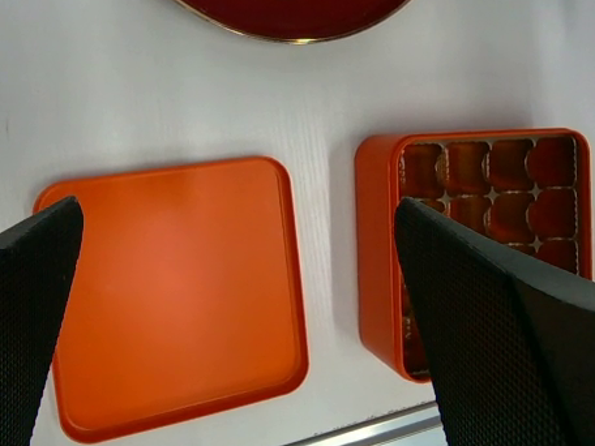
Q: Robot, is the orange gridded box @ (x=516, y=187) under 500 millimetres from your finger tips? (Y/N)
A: Y
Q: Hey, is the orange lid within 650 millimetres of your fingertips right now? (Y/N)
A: Y
